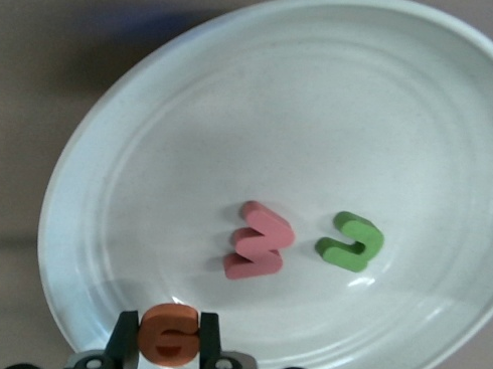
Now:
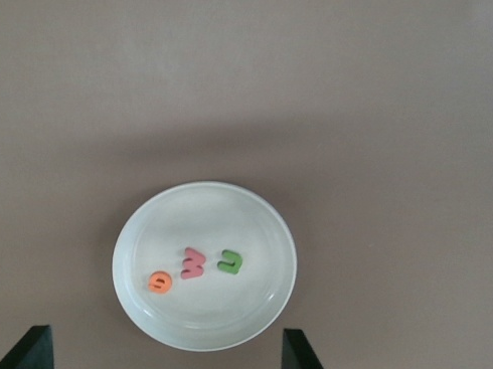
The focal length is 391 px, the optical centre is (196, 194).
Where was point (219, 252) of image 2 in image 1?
[328, 218]
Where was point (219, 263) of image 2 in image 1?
[326, 245]
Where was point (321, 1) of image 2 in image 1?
out of view
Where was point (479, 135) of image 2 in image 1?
out of view
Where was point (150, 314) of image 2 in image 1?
hidden
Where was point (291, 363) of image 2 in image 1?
on the gripper
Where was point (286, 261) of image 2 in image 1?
out of view
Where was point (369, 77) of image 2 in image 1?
out of view
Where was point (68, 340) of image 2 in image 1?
out of view
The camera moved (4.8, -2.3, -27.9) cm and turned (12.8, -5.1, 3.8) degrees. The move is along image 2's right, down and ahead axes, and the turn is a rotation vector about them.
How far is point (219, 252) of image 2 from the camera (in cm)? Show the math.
Same point in image 1: (328, 218)
Lens distortion: small
Corrected for the turn = (328, 218) rotated by (-12.8, 5.1, -3.8) degrees = (379, 300)
Disparity in x = 379 − 219 = 160 px
Pixels from centre = 379 − 196 = 183 px
Depth = (focal length × move right − pixels from centre × move ahead) ÷ disparity = (391 × 4.8 − 183 × (-27.9)) ÷ 160 = (1876.8 − (-5105.7)) ÷ 160 = 6982.5 ÷ 160 = 43.6 cm
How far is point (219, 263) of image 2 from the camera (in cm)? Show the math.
Same point in image 1: (326, 245)
Lens distortion: small
Corrected for the turn = (326, 245) rotated by (-12.8, 5.1, -3.8) degrees = (381, 331)
Disparity in x = 381 − 219 = 162 px
Pixels from centre = 381 − 196 = 185 px
Depth = (focal length × move right − pixels from centre × move ahead) ÷ disparity = (391 × 4.8 − 185 × (-27.9)) ÷ 162 = (1876.8 − (-5161.5)) ÷ 162 = 7038.3 ÷ 162 = 43.4 cm
